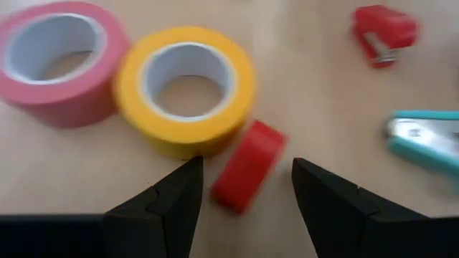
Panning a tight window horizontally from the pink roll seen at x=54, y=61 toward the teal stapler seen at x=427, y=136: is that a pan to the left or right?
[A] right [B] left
[A]
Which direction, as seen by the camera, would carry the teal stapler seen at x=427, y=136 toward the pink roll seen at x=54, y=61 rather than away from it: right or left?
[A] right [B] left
[B]
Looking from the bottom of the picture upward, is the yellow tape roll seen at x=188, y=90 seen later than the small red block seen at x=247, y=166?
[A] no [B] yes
[B]
